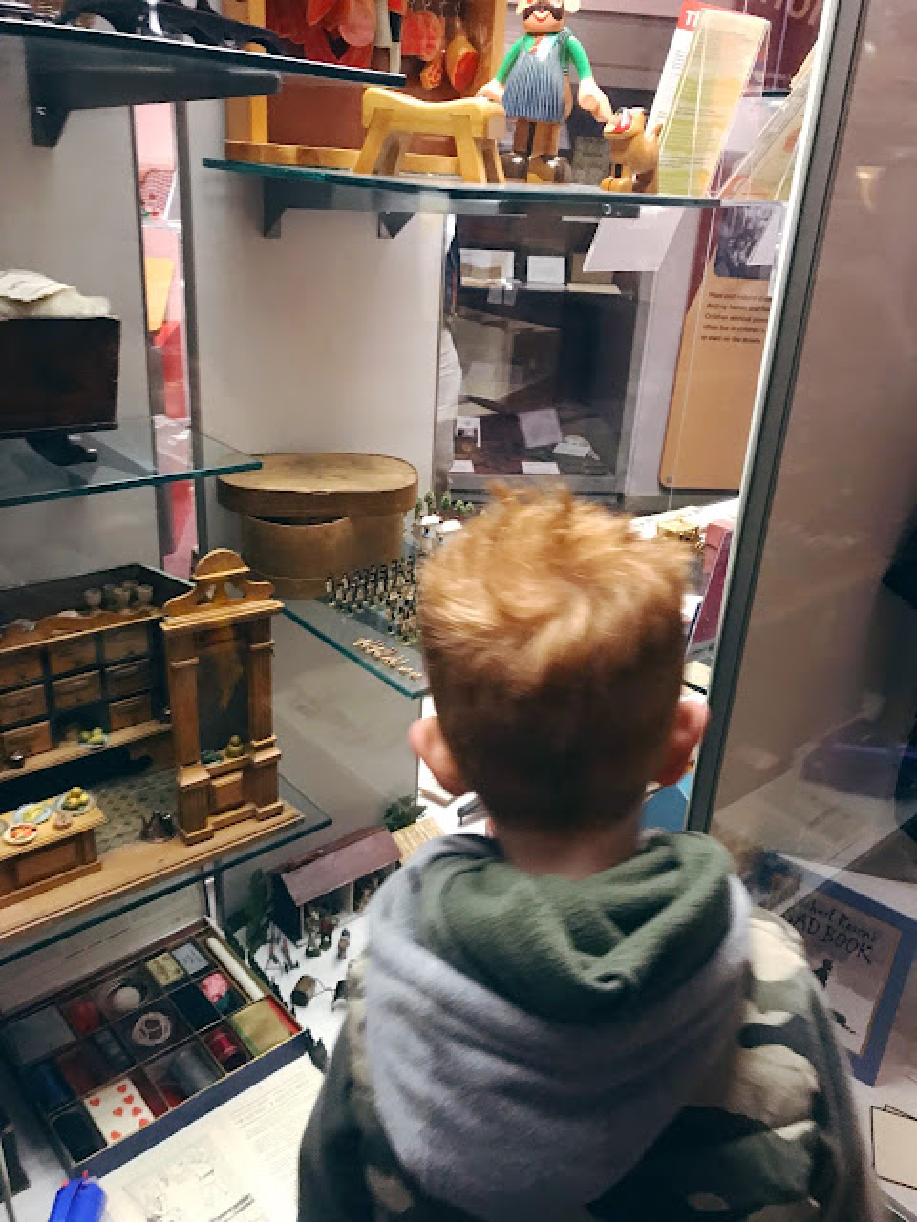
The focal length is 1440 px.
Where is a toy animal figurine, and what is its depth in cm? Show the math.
Position in the image: (633, 153)
Edges: (629, 109), (635, 193)
Span in the image = √((635 - 629)² + (193 - 109)²) = 84 px
Actual span ≈ 9.3 cm
Depth = focal length · actual span / span in the image = 1440 · 9.3 / 84 = 159.4 cm
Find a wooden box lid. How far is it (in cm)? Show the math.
Position in the image: (321, 487)
Edges: (218, 491), (415, 484)
Span in the image = √((415 - 218)² + (491 - 484)²) = 197 px
Actual span ≈ 21.9 cm
Depth = focal length · actual span / span in the image = 1440 · 21.9 / 197 = 160.1 cm
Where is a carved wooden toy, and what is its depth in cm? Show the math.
Position in the image: (430, 121)
Edges: (363, 125), (497, 138)
Span in the image = √((497 - 363)² + (138 - 125)²) = 135 px
Actual span ≈ 13.8 cm
Depth = focal length · actual span / span in the image = 1440 · 13.8 / 135 = 147.2 cm
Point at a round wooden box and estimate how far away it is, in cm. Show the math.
Position in the image: (319, 516)
Edges: (243, 529), (415, 499)
Span in the image = √((415 - 243)² + (529 - 499)²) = 175 px
Actual span ≈ 19.5 cm
Depth = focal length · actual span / span in the image = 1440 · 19.5 / 175 = 160.5 cm
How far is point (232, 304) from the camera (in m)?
1.61
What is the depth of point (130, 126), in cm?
145.1
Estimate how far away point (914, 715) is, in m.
1.86
